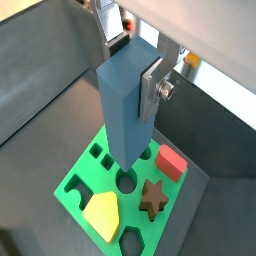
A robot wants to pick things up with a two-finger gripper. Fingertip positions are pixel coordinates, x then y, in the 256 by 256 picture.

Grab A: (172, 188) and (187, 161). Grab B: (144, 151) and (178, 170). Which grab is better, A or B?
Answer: A

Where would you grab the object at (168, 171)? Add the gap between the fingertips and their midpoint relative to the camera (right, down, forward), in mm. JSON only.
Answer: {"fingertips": [[152, 155], [187, 172]], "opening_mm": 85, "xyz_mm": [104, 64, 369]}

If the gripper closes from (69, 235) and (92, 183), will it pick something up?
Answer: No

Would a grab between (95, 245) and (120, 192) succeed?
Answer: Yes

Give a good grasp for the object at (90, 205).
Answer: [[81, 227], [123, 205]]

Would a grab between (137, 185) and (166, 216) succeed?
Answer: Yes

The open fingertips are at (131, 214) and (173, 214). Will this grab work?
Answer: Yes

